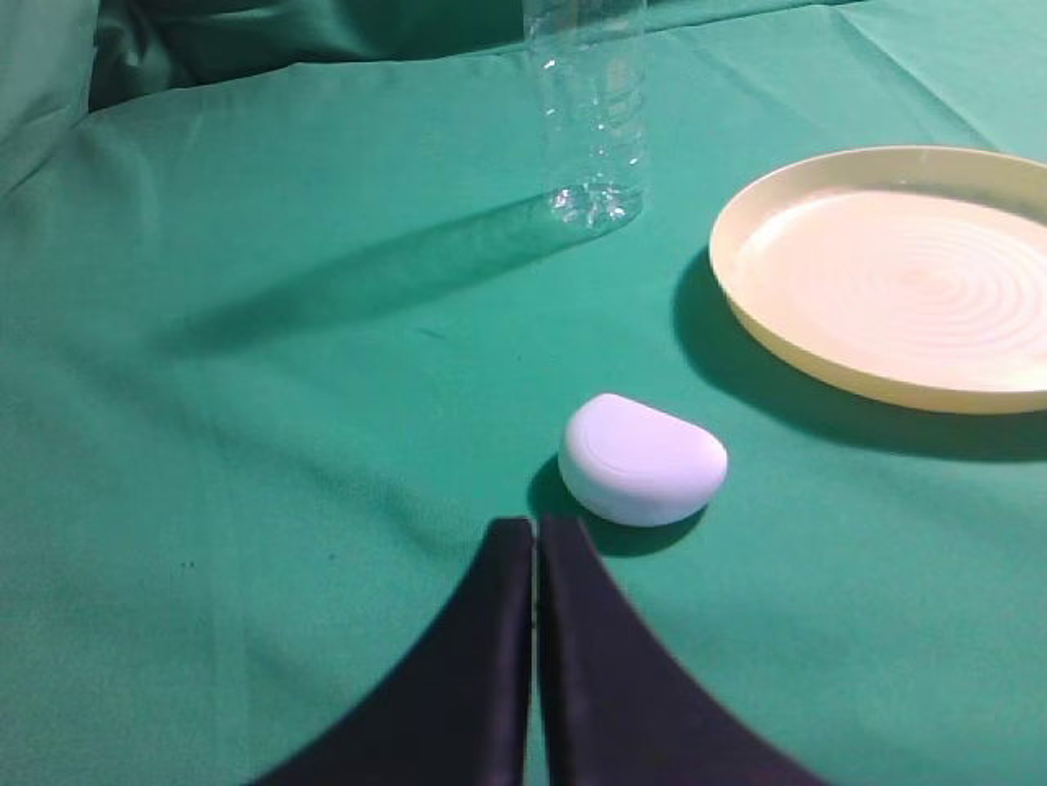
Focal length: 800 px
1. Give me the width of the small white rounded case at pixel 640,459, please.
55 mm
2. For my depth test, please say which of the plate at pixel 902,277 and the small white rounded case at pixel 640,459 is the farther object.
The plate
